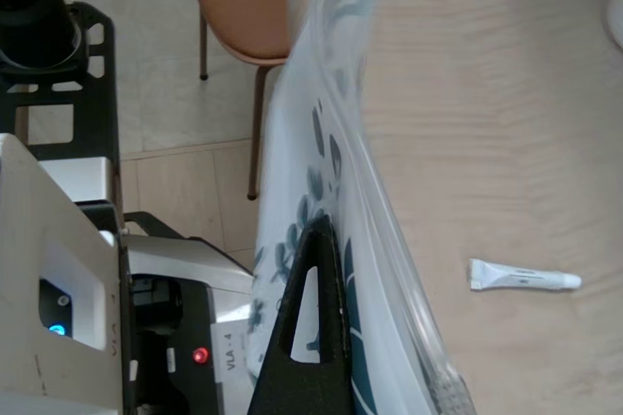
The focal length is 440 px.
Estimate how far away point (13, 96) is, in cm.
49.2
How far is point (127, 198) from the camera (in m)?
1.139
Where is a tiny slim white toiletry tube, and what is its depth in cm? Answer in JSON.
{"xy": [491, 275], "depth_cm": 28.9}
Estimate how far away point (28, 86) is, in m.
0.501
